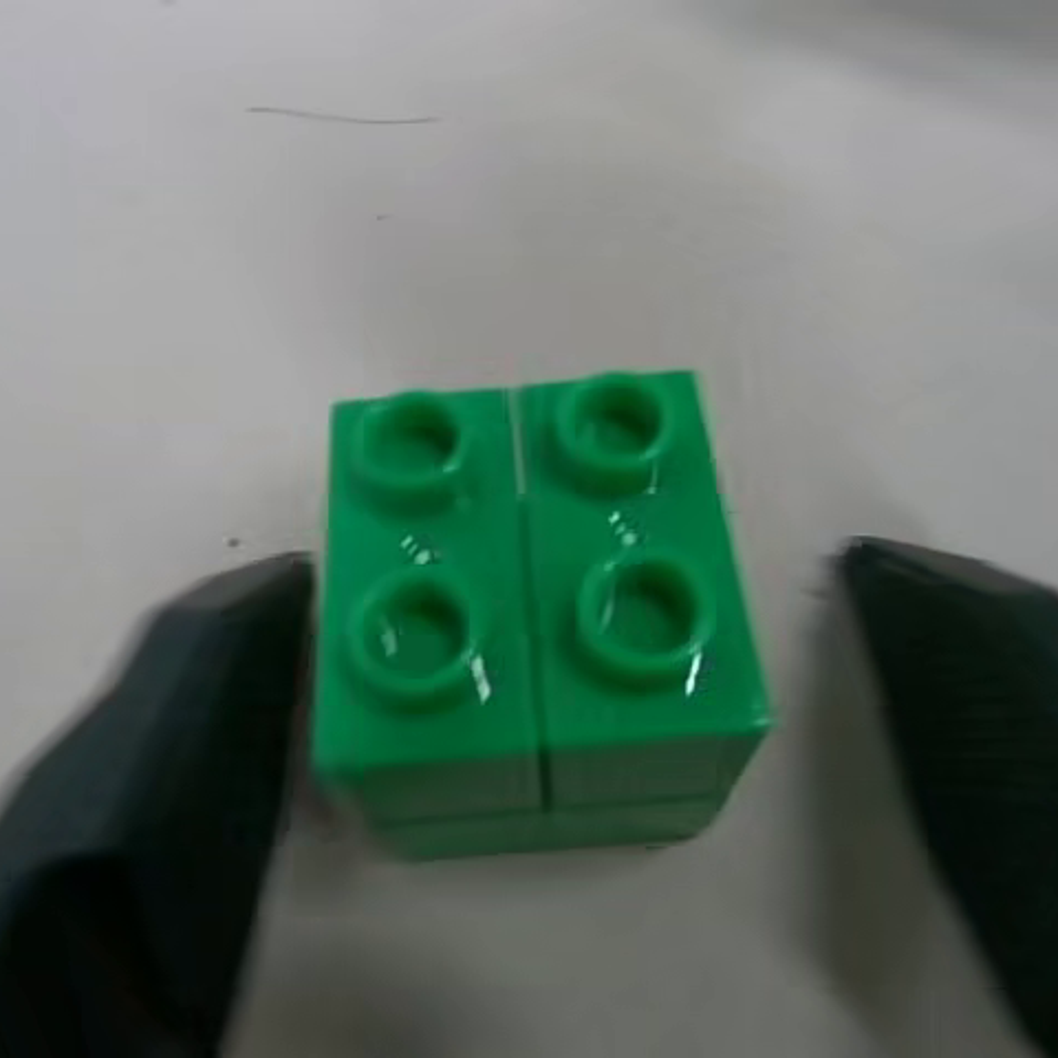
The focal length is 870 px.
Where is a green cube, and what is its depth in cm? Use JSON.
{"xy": [424, 688], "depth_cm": 6.7}
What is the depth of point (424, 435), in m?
0.09
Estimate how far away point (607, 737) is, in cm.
6.7
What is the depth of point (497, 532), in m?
0.08
